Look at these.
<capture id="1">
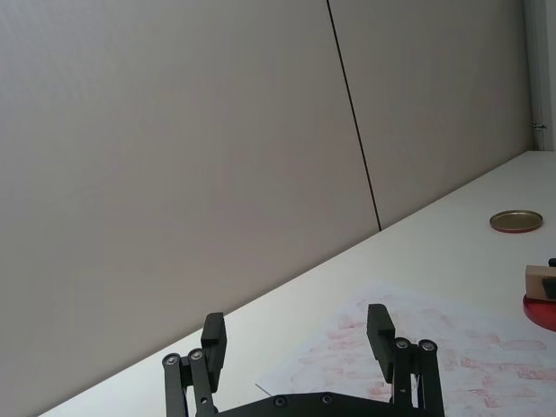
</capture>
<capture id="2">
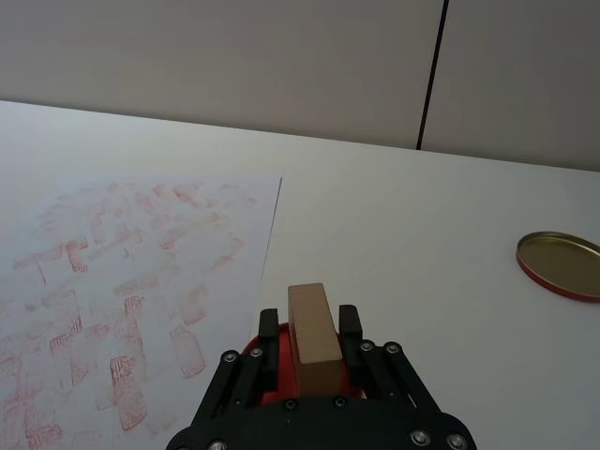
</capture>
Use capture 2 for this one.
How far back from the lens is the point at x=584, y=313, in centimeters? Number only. 22
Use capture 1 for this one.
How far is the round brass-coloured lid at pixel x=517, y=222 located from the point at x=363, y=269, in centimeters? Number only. 25
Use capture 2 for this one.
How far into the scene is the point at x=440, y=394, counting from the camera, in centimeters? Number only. 18
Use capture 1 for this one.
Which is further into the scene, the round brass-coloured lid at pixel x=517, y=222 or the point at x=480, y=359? round brass-coloured lid at pixel x=517, y=222
